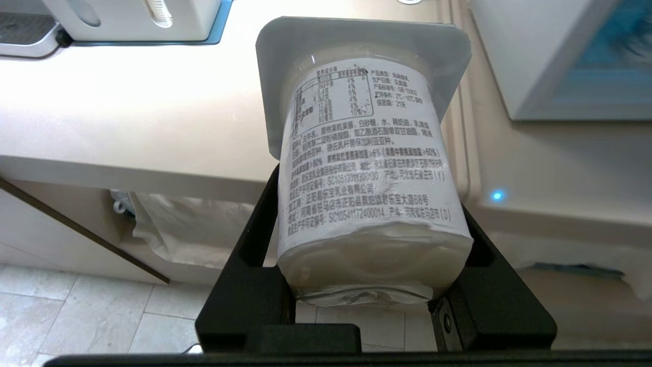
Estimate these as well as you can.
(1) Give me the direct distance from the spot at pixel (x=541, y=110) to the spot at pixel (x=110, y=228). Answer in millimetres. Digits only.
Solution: 1042
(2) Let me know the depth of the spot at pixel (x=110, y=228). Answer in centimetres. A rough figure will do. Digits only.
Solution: 92
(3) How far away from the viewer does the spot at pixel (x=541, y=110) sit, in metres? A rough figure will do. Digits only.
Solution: 0.49
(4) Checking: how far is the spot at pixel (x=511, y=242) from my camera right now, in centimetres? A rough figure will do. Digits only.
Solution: 77
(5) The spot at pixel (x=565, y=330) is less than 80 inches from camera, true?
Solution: Yes.
